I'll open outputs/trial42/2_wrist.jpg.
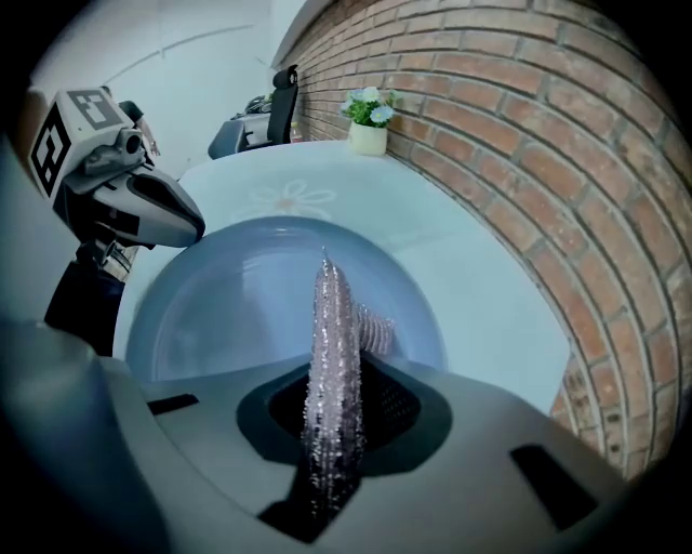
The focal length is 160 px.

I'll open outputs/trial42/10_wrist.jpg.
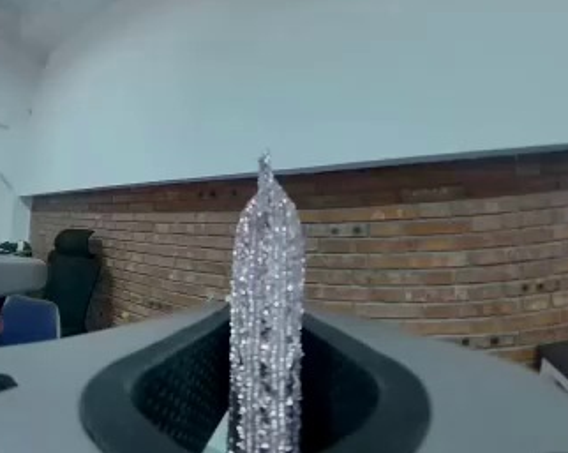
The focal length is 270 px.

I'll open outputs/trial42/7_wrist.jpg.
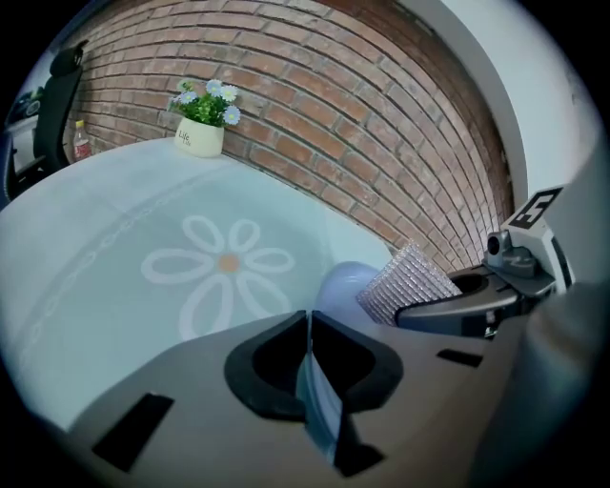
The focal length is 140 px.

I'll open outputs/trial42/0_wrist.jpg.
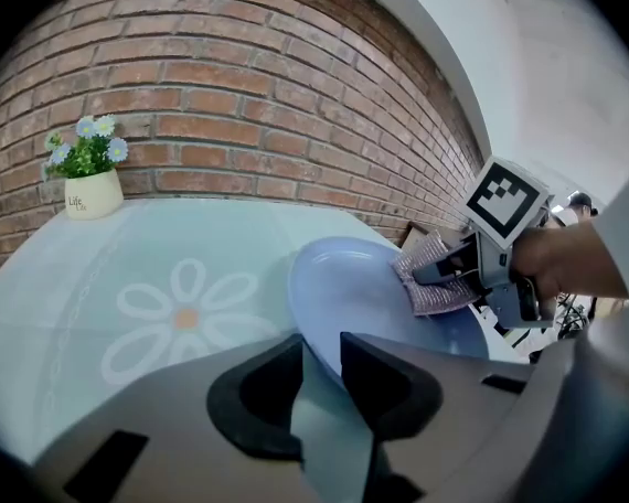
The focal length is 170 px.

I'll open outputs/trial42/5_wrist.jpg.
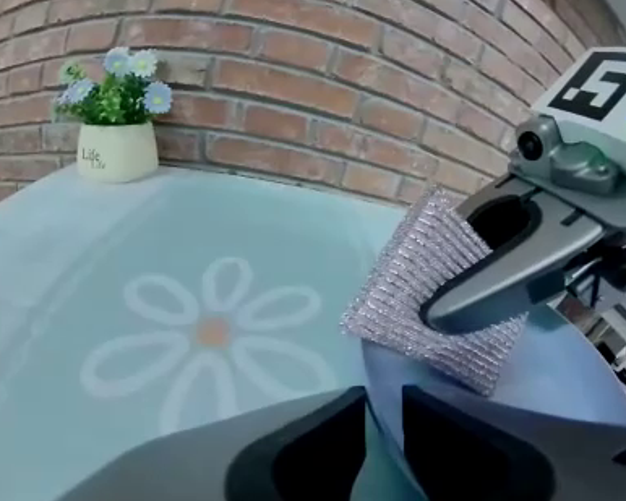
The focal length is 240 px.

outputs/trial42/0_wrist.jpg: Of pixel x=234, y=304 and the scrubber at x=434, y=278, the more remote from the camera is the scrubber at x=434, y=278.
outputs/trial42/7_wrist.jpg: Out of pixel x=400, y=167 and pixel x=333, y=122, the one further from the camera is pixel x=400, y=167.
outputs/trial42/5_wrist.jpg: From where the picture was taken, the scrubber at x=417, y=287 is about 5in away.
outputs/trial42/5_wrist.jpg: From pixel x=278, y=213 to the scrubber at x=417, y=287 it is 9in.
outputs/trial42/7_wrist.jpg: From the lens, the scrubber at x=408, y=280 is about 4in away.
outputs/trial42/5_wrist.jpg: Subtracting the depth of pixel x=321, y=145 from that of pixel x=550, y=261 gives -13in.
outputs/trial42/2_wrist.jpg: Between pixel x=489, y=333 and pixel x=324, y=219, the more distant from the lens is pixel x=324, y=219.
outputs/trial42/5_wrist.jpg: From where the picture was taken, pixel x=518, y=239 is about 4in away.
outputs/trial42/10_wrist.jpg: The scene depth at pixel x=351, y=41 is 34in.
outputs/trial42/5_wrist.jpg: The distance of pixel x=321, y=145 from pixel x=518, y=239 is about 14in.
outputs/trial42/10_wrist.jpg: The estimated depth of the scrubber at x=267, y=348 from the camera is 3in.
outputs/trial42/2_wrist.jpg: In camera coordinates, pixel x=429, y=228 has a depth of 9in.
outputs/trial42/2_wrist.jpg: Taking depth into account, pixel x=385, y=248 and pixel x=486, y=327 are 6in apart.
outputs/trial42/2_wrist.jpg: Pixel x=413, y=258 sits 7in from the camera.
